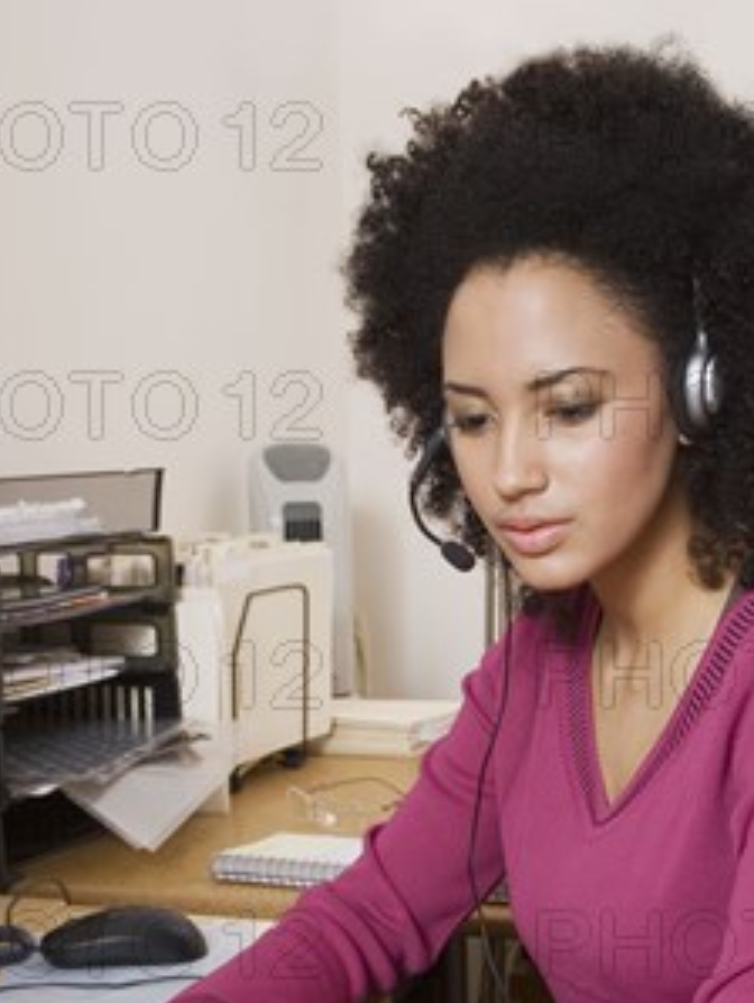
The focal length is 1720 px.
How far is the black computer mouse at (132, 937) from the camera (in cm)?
134.5
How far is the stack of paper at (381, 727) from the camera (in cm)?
217.2
